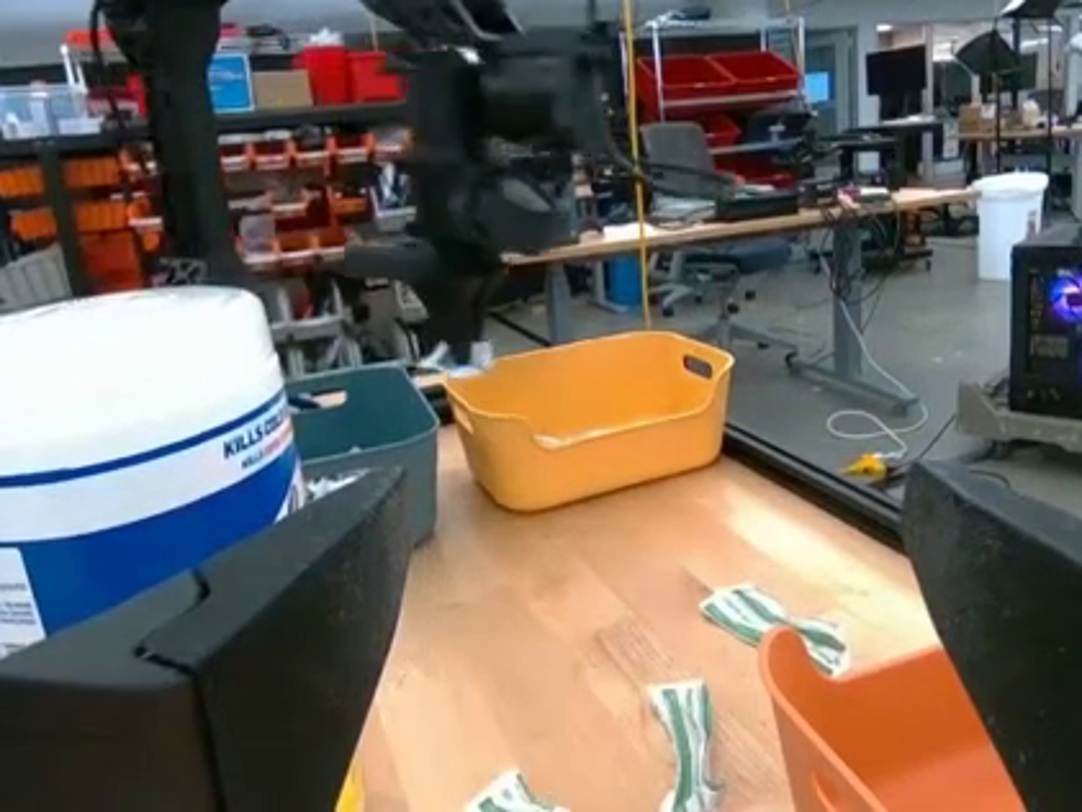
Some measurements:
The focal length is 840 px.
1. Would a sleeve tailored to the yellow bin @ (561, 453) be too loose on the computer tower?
no
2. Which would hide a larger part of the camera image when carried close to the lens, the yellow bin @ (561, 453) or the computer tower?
the computer tower
